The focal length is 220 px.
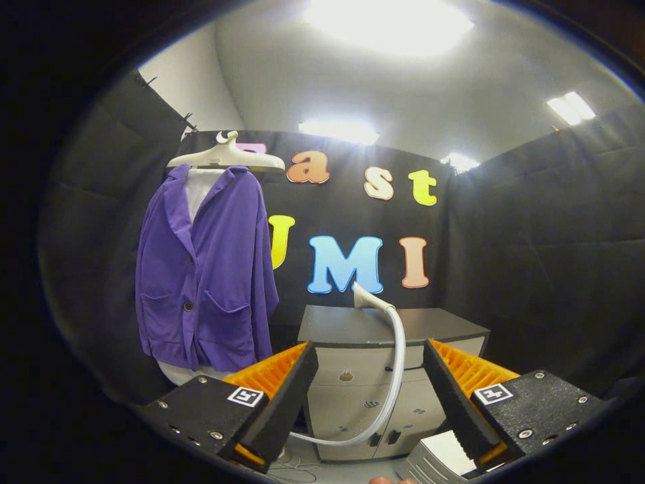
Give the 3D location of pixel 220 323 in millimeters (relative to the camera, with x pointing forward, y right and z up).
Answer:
(427, -239, -201)

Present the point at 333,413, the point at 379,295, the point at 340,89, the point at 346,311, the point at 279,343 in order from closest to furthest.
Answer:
1. the point at 333,413
2. the point at 346,311
3. the point at 279,343
4. the point at 379,295
5. the point at 340,89

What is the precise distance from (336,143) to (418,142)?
266.3 centimetres

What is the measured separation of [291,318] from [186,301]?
589mm

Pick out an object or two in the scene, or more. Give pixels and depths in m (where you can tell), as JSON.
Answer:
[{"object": "purple jacket", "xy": [204, 269], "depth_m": 0.435}, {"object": "pale hanger", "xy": [226, 158]}, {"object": "cabinet", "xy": [383, 326], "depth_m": 0.536}]

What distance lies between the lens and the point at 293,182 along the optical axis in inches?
43.18

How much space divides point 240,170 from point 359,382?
665mm

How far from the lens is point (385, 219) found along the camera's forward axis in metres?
1.11

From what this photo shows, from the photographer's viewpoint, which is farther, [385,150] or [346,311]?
[385,150]

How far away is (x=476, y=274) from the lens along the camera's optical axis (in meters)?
0.91

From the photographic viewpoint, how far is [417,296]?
1.03 meters

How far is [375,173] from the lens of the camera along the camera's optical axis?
1.19 meters

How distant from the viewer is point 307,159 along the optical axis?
114.1cm

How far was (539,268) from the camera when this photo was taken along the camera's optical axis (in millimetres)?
535

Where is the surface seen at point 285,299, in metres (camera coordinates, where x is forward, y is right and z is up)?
(0.939, -0.170, -0.286)

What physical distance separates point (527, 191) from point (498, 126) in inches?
105.32

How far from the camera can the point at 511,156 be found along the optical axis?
28.25 inches

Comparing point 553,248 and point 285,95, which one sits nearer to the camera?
point 553,248
